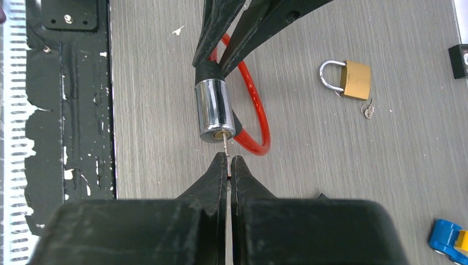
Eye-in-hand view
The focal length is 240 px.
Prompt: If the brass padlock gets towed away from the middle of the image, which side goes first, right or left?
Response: right

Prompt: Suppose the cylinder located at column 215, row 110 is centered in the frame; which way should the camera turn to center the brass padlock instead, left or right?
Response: right

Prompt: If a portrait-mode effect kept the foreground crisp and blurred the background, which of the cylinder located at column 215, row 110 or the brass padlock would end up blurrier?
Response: the brass padlock

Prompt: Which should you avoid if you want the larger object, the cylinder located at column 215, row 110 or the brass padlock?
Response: the cylinder

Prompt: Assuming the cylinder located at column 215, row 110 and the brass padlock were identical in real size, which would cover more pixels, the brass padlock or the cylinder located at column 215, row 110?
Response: the cylinder

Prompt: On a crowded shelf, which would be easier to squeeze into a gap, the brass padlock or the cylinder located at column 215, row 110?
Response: the cylinder

